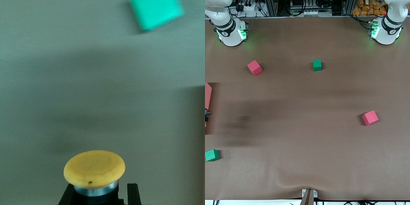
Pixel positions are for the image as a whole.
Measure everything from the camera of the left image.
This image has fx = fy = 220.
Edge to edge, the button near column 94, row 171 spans 40 mm.
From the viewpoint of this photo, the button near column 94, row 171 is 139 mm away.
